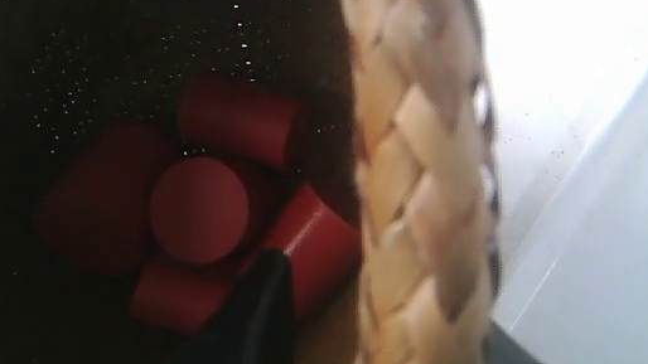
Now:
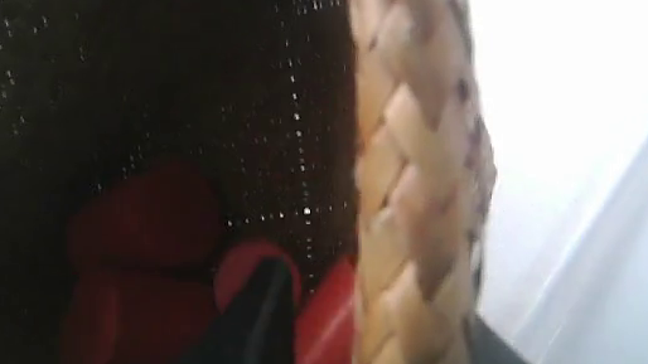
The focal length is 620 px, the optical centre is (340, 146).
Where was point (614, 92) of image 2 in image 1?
[608, 31]
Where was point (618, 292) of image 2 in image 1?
[606, 261]
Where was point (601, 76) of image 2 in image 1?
[595, 12]
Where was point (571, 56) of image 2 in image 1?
out of view
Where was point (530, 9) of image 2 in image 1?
out of view
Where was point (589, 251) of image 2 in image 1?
[575, 214]
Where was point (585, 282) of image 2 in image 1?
[569, 250]
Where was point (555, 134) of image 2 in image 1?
[540, 79]
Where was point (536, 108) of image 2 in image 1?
[519, 50]
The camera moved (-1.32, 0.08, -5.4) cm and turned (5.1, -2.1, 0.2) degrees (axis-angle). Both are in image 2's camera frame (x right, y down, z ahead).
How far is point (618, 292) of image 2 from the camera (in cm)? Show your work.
In image 1: (606, 261)
Lens distortion: small
Without the rotation = (606, 261) rotated by (-5.1, 2.1, -0.2) degrees = (640, 321)
Disparity in y = 321 - 292 = 29 px
Pixels from centre = 321 - 146 = 175 px
Depth = (focal length * move down - pixels from centre * move ahead) / disparity = (620 * 0.08 - 175 * (-5.4)) / 29 = (49.6 - (-945)) / 29 = 994.6 / 29 = 34.3 cm
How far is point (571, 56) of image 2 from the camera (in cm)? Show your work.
In image 1: out of view, so can't triangulate
Estimated depth ≈ 42.7 cm
